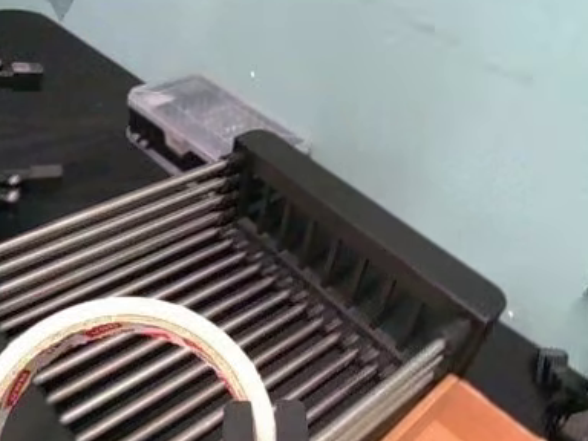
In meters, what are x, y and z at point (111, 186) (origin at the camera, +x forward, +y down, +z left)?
(0.511, -0.030, 0.159)

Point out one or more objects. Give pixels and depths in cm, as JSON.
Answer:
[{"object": "slatted black box", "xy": [362, 224], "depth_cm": 38.1}]

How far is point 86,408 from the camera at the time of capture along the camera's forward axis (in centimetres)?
32.5

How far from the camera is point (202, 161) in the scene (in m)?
0.501

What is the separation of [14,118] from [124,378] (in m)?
0.345

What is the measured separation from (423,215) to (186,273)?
18.8 centimetres

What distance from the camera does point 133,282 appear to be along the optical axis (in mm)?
412

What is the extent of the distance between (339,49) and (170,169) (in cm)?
18.1

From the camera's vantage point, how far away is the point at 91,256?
38.6cm

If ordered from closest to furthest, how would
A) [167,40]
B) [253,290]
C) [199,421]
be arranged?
1. [199,421]
2. [253,290]
3. [167,40]

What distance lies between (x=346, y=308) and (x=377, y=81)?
0.173m

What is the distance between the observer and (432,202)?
1.535ft

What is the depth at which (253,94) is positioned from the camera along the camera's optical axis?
56.3 centimetres

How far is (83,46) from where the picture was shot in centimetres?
72.0

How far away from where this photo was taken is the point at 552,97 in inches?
14.91

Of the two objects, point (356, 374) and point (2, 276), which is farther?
point (356, 374)

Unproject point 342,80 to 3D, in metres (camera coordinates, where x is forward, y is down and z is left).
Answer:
(0.487, -0.111, -0.037)
